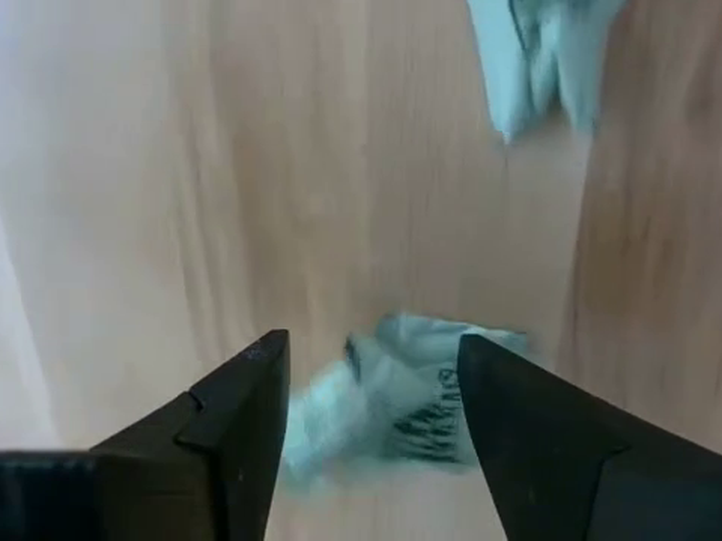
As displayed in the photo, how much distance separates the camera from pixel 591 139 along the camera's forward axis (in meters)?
0.093

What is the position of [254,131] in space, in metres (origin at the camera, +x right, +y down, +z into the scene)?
(-0.022, -0.028, 0.098)

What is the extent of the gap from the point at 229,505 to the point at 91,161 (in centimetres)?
8.0

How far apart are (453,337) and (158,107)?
0.078 m

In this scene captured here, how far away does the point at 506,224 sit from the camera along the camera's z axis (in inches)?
3.92

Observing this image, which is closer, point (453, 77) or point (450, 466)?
point (453, 77)

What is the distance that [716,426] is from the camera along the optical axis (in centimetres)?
11.1

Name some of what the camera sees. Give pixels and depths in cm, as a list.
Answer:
- pale green-and-white sweetener packet (402, 414): 11.0 cm

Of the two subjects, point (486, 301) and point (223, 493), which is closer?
point (223, 493)

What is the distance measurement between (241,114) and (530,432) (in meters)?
0.078

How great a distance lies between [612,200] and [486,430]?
1.99 inches

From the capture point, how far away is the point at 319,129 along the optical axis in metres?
0.097

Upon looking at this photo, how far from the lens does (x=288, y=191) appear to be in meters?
0.102

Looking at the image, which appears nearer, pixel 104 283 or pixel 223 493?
pixel 223 493

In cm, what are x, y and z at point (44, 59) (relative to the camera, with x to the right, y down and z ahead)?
(-6.5, -4.4, 9.7)

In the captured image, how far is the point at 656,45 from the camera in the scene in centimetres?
8.7

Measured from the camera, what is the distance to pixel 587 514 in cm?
6.3

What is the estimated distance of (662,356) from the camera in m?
0.106
